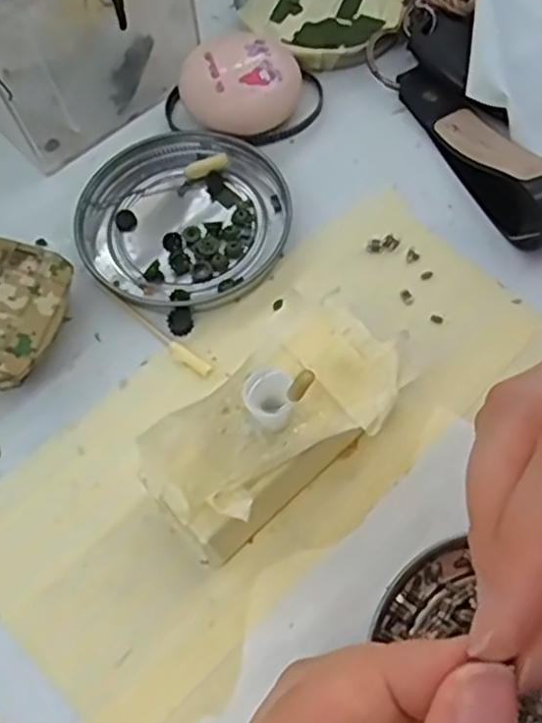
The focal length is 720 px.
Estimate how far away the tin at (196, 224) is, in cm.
27.8
